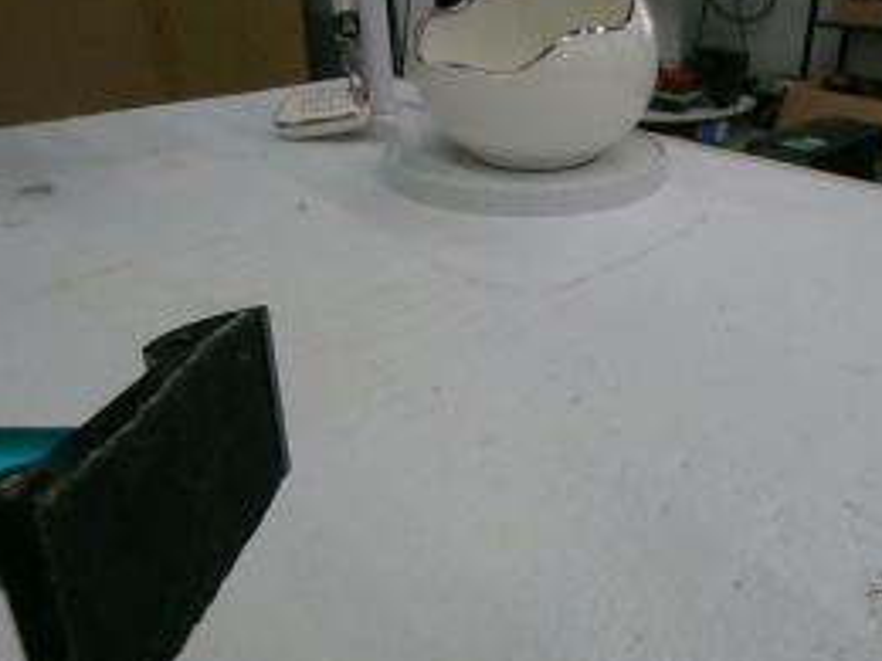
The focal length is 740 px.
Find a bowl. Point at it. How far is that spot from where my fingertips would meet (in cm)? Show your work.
Where the fingertips would meet: at (610, 347), depth ≈ 11.2 cm
Bowl: at (554, 76), depth ≈ 35.2 cm
Forward = object depth - fingertip depth = 35.2 - 11.2 = 24.0 cm
Right of the fingertips ≈ -0.8 cm
Down from the fingertips ≈ -11.5 cm
Straight-line distance = sqrt(forward^2 + right^2 + down^2) = sqrt(24.0^2 + (-0.8)^2 + (-11.5)^2) = 26.6 cm
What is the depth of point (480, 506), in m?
0.189
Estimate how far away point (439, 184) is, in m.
0.383
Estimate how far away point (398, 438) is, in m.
0.213
